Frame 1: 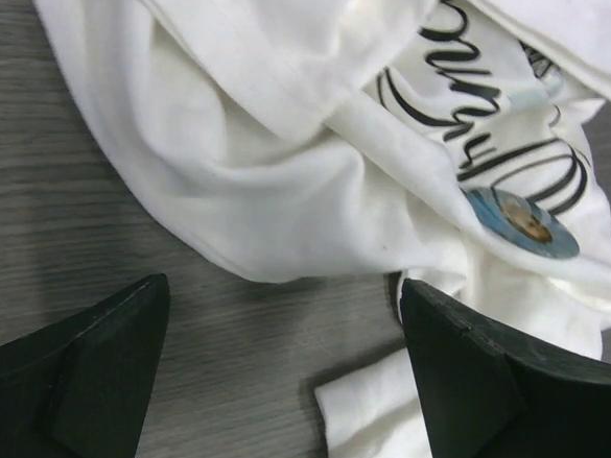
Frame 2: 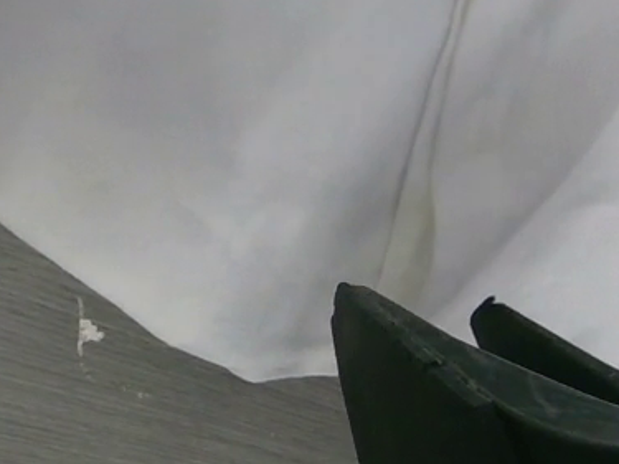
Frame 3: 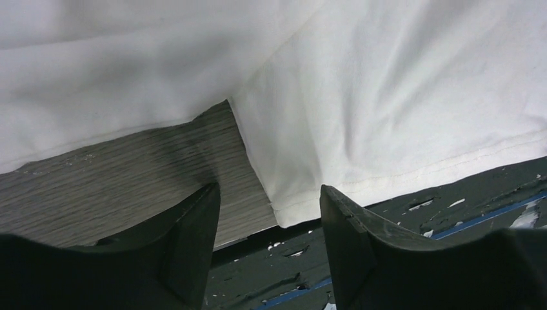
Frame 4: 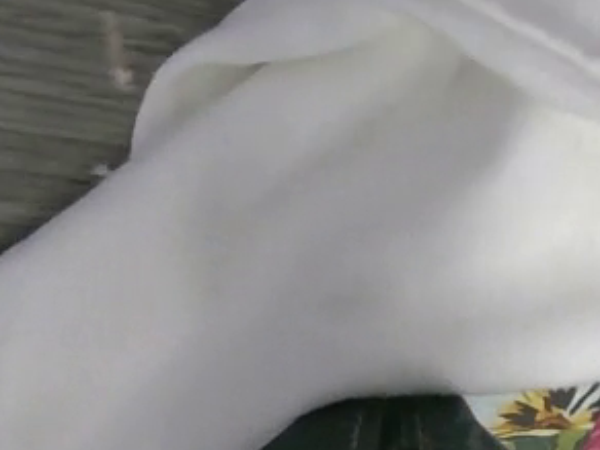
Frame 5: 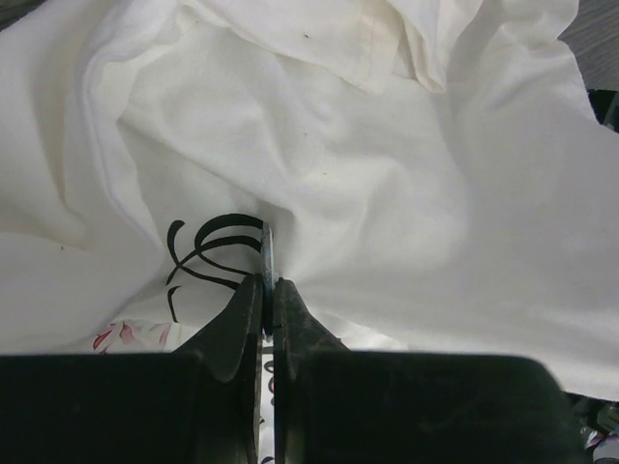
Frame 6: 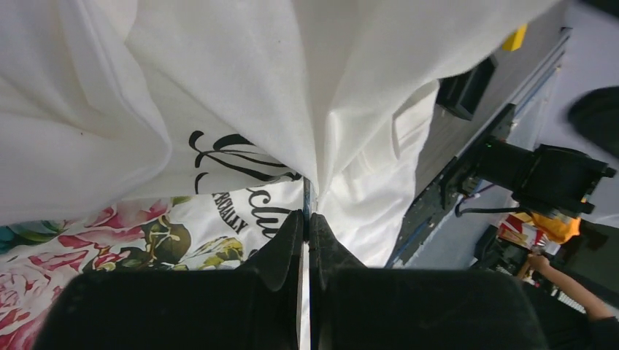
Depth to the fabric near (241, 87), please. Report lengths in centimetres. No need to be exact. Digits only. 13
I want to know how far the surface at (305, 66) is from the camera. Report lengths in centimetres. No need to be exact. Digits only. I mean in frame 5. 15
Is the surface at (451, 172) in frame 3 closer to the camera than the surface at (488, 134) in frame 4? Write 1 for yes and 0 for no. 0
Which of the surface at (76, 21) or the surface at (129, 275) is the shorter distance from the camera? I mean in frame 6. surface at (129, 275)
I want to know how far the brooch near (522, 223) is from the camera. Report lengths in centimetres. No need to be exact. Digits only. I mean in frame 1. 16
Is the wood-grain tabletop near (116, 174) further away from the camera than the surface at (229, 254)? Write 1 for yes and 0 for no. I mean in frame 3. 0
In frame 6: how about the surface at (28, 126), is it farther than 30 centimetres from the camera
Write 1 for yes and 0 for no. 0
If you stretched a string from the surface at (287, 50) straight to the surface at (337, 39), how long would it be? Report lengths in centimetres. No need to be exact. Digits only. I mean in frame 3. 2
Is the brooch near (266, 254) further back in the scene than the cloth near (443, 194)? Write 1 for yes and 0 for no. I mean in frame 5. 0
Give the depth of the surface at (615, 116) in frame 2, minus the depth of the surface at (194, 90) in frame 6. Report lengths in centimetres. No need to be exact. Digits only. 13
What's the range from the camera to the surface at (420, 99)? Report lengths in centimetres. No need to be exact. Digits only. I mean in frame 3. 15
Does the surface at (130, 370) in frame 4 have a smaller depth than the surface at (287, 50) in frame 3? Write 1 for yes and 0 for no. 0
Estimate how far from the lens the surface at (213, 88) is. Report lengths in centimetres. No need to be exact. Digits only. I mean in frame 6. 13
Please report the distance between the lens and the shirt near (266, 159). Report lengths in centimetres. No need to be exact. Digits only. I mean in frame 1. 15
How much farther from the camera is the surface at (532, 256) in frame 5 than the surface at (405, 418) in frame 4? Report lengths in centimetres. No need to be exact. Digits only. 6
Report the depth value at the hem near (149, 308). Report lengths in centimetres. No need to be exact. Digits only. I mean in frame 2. 22
